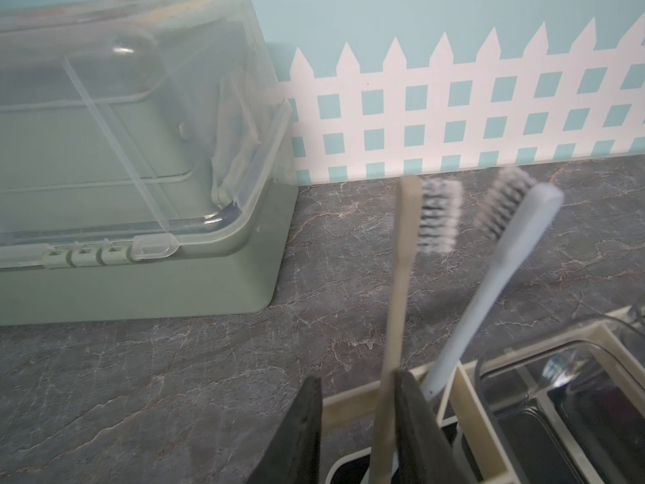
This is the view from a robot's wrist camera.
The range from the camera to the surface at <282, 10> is 320 mm.
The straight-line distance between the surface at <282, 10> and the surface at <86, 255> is 301 mm.
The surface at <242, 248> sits 207 mm from the camera.
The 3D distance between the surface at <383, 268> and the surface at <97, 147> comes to 234 mm.
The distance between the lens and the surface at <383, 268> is 289 mm.
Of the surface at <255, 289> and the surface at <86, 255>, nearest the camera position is the surface at <86, 255>.
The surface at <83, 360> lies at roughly 278 mm from the camera.
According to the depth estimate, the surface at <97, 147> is 165 mm from the camera.
